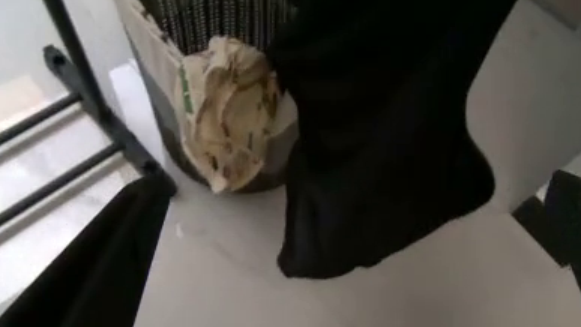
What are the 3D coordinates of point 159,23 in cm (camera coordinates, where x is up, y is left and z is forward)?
(25.2, 23.7, 92.4)

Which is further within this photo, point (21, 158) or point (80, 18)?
point (80, 18)

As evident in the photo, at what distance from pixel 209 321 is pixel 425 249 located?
421mm

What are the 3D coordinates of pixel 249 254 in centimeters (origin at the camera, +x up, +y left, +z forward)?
(-16.4, 7.3, 87.6)

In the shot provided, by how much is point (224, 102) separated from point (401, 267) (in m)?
0.553

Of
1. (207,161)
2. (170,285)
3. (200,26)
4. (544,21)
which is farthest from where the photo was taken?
(544,21)

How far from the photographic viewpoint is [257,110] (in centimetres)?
51.9

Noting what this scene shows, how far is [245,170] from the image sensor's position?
1.826ft

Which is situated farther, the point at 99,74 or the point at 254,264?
the point at 99,74

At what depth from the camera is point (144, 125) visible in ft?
3.263

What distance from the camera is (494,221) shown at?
97.4cm

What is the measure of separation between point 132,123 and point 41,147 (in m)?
0.169

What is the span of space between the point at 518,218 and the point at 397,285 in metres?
0.305

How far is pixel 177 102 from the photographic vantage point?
0.555 meters

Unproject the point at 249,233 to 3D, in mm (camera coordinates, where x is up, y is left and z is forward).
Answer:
(-129, 74, 896)

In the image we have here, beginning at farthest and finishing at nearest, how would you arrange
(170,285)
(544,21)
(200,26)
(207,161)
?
(544,21), (200,26), (170,285), (207,161)

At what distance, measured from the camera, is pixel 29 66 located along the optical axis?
102.9cm

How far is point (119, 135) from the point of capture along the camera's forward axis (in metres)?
0.930

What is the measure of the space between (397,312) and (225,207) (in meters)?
0.365

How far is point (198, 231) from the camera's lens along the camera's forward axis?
88.8 cm

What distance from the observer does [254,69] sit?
0.488 m

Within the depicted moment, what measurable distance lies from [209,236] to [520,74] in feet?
2.750
